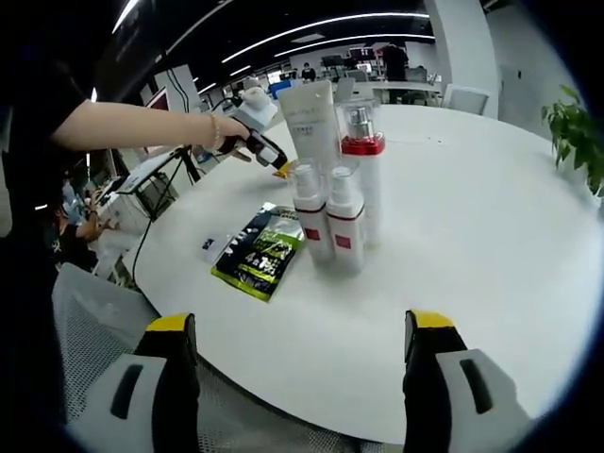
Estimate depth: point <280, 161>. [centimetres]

38.7 centimetres.

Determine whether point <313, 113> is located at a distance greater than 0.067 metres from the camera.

Yes.

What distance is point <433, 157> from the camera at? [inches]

14.0 inches.

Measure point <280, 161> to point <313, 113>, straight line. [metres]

0.231 metres.

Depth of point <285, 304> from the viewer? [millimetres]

207 millimetres.

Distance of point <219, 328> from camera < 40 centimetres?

Yes.

